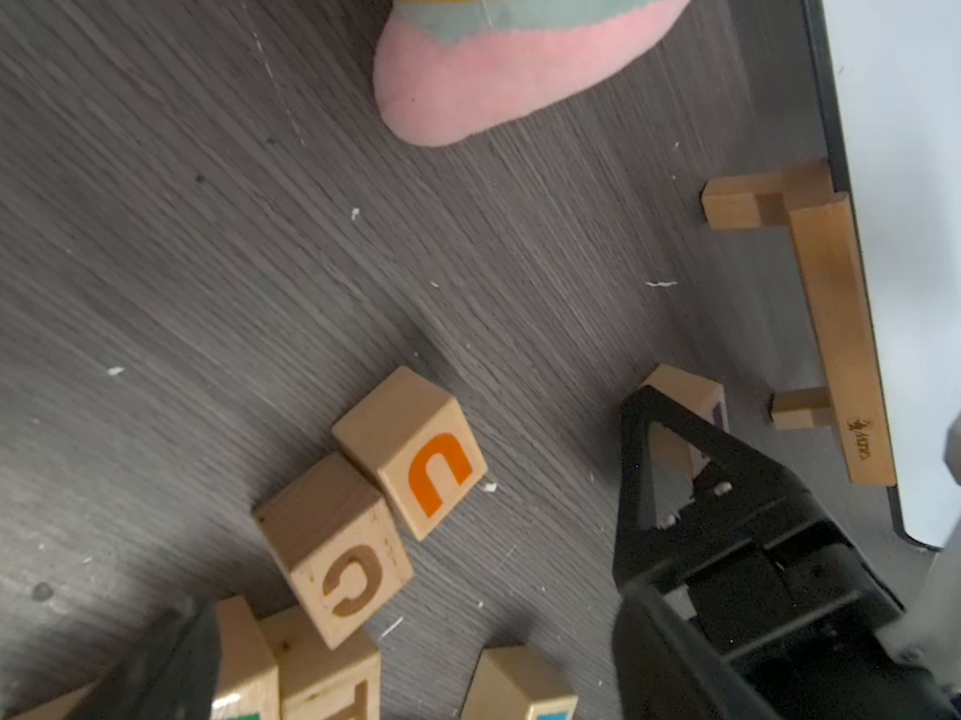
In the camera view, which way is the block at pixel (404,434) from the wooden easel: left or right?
left
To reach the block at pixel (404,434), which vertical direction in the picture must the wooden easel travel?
down
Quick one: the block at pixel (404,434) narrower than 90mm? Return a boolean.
True
